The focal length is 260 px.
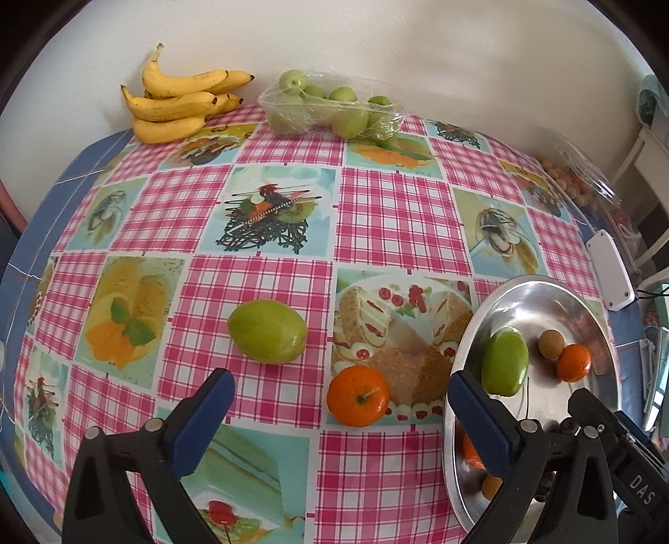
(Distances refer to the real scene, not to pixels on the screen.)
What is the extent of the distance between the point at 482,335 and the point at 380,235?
119 mm

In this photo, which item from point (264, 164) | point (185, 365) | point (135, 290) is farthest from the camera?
point (264, 164)

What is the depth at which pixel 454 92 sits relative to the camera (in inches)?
11.66

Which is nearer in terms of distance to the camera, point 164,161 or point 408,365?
point 408,365

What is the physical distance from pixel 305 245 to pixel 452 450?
18.2 centimetres

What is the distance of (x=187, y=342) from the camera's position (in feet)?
0.538

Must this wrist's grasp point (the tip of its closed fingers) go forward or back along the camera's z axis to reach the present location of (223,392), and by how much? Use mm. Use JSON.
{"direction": "back", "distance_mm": 36}

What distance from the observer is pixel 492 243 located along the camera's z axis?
0.227 metres

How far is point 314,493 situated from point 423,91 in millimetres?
517

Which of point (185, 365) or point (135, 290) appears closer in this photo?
point (185, 365)

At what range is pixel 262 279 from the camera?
191 millimetres

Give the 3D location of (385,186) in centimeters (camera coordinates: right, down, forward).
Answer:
(4.8, -11.3, 24.6)

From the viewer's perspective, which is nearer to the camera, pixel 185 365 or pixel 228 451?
pixel 228 451

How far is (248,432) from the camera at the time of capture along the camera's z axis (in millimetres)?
142

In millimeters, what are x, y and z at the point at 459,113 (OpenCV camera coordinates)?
(208, -315, 327)

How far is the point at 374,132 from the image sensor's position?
263 mm

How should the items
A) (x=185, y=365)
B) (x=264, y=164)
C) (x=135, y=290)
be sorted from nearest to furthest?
(x=185, y=365) → (x=135, y=290) → (x=264, y=164)

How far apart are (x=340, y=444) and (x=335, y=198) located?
8.16 inches

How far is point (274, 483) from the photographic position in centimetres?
12.7

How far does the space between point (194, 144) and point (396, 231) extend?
304 millimetres

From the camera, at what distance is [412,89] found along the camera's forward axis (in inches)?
12.07

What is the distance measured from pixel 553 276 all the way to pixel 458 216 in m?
0.138

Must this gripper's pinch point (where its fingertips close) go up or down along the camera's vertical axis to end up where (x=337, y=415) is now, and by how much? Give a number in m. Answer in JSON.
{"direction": "down", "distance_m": 0.034}

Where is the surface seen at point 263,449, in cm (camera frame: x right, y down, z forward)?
(-4.8, 9.8, 13.8)

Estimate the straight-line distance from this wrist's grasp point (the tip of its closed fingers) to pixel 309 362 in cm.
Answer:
4.2

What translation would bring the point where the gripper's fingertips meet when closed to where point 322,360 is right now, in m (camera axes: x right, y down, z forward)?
(-0.011, 0.009, 0.037)

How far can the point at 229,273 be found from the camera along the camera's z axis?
191 millimetres
